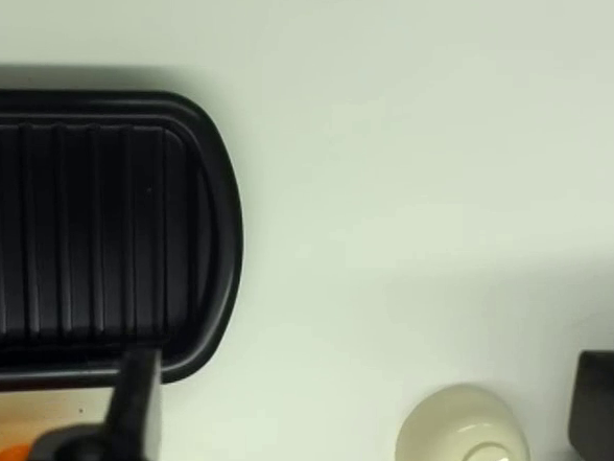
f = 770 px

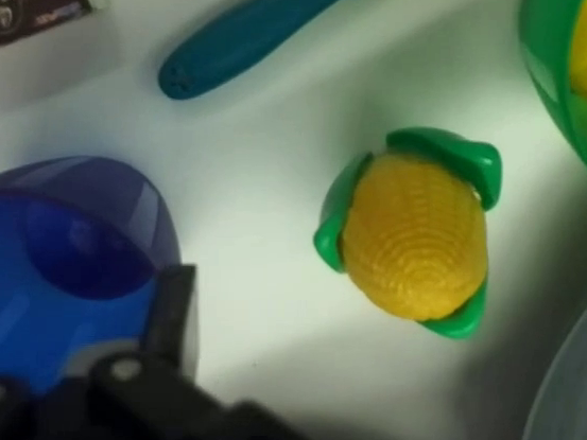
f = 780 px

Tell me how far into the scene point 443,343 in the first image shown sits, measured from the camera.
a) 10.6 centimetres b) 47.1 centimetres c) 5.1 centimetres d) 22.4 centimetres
b
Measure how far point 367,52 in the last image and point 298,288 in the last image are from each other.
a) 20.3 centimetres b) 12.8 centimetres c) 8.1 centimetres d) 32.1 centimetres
c
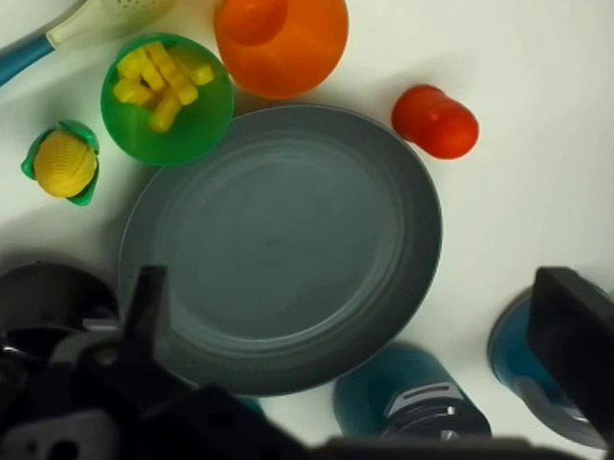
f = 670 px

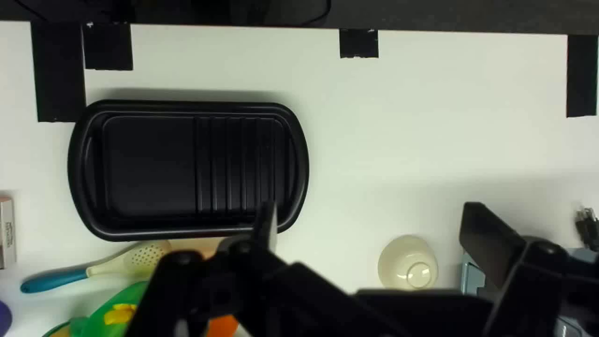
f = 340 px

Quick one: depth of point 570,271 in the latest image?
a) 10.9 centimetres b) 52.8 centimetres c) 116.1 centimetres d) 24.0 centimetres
a
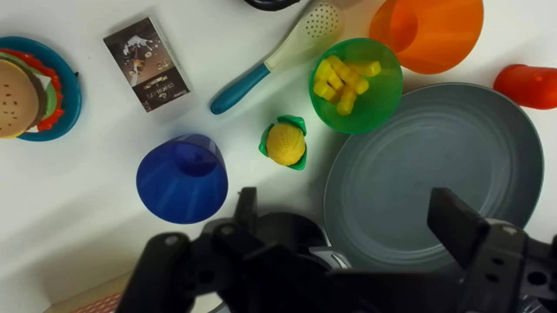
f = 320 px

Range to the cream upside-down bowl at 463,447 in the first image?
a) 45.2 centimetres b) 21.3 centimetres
a
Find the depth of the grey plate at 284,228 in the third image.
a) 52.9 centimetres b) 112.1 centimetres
a
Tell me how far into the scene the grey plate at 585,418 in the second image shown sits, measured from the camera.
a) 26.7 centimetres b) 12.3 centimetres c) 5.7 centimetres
a
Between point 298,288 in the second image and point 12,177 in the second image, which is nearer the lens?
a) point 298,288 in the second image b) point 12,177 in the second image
b
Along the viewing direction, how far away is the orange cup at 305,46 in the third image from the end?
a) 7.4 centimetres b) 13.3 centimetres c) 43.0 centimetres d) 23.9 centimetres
c
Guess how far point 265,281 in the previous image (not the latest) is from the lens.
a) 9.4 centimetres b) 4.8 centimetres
a
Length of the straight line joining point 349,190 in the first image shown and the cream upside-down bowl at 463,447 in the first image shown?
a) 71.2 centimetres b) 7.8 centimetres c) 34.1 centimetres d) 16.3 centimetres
d
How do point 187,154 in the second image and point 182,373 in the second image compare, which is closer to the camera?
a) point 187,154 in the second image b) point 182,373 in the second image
b
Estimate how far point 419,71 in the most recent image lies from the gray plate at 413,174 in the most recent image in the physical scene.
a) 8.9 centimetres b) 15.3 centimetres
b
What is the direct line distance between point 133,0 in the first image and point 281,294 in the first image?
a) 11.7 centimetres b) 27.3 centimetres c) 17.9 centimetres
c
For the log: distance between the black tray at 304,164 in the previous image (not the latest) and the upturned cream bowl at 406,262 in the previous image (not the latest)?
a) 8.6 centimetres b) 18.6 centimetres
b
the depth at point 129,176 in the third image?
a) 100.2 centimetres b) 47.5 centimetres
b
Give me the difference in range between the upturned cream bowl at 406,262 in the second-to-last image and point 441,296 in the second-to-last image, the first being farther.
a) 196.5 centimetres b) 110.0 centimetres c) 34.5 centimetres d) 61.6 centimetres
c
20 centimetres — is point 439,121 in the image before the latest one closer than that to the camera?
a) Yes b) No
b
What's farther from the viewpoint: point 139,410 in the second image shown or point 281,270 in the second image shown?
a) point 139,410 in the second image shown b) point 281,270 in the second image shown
b
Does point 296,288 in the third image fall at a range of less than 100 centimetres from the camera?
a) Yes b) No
a
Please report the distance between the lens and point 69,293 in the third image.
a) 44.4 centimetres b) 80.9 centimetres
a
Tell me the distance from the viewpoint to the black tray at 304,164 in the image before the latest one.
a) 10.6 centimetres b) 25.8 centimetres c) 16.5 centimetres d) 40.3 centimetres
d
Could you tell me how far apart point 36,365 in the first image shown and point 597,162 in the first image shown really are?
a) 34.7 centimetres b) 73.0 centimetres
a
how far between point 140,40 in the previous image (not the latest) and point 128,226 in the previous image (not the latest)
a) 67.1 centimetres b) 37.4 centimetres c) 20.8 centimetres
c
